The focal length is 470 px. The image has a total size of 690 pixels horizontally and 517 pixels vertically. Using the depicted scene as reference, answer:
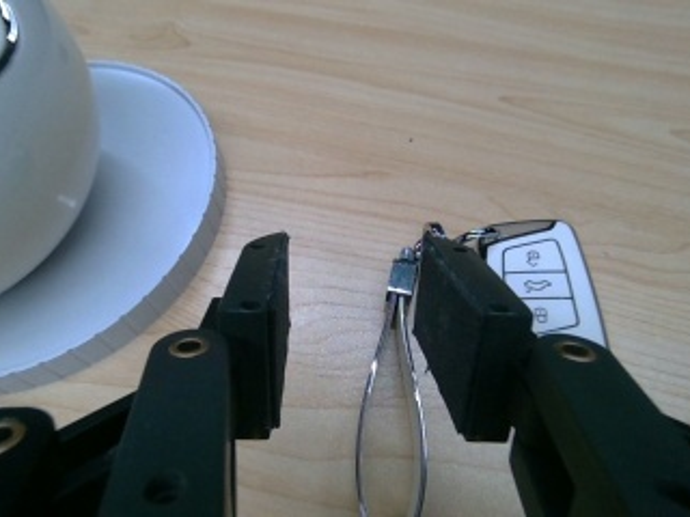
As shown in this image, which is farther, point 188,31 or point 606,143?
point 188,31

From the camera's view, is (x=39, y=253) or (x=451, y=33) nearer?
(x=39, y=253)

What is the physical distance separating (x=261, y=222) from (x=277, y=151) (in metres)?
0.040

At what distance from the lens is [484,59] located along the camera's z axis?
24.6 cm

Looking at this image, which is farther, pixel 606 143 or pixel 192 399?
pixel 606 143

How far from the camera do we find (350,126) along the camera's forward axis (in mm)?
224

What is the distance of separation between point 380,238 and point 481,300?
0.115m

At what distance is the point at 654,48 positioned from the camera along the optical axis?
9.76 inches

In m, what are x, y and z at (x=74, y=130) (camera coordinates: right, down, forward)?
(-0.083, -0.039, 0.138)

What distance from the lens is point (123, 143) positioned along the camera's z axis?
0.205 meters

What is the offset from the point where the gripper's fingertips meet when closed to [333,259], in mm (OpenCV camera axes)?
(-7, -6, 75)

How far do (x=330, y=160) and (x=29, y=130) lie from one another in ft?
0.400

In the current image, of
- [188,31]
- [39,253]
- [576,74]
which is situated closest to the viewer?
[39,253]

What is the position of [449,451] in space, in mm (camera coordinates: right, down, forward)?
(33, 61, 151)

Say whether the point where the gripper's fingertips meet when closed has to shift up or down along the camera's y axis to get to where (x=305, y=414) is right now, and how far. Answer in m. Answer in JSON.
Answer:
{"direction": "down", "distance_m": 0.046}

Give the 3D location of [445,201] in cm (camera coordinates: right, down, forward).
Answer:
(4.2, -2.4, 20.1)

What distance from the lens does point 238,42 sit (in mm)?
259

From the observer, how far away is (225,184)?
0.669 ft

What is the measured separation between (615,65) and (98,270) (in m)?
0.260

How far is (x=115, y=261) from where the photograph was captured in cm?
17.2

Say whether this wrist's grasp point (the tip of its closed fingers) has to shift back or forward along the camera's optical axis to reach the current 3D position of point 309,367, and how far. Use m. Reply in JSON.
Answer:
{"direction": "forward", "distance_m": 0.052}

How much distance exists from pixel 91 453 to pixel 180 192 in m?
0.140

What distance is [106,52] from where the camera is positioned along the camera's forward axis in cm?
25.8

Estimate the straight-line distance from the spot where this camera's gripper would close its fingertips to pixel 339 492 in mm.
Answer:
74

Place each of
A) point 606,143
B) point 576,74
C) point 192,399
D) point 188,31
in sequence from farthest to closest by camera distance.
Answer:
point 188,31, point 576,74, point 606,143, point 192,399

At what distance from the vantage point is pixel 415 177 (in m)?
0.208

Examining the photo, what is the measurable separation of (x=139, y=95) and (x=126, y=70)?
0.87 inches
